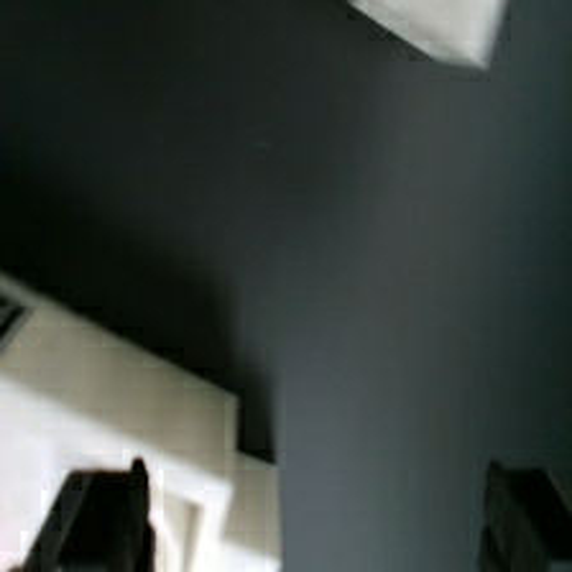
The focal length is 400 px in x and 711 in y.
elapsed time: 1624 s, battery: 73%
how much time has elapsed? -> 1624 seconds have elapsed.
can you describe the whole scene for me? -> a dark, plain surface fills most of the view, with a shadow falling across its left side. a pale, boxy object sits at the lower left and another light-coloured piece pokes in at the top right. two dark gripper fingers show at the bottom edge, and the whole image is a bit blurry.
How far is the point near 116,409 from where the picture was taken, in centimetres? Don't use digits. -> twelve centimetres
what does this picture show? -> it's a blurry wrist-camera view of a dark surface with a pale angular object at the lower left, a bit of something white at the top, and dark gripper tips along the bottom.
